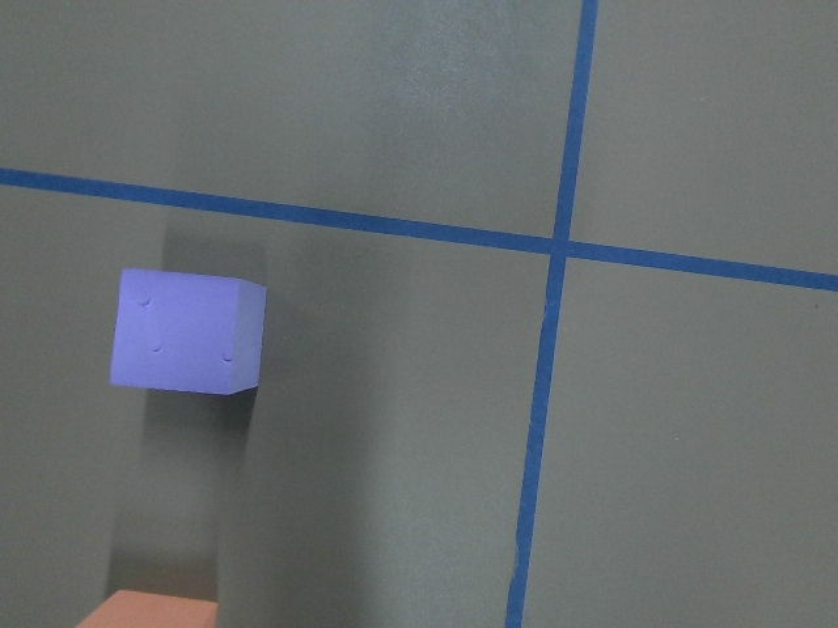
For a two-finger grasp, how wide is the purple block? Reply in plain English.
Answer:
7.8 cm, roughly.
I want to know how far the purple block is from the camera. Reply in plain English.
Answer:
Around 30.7 cm.
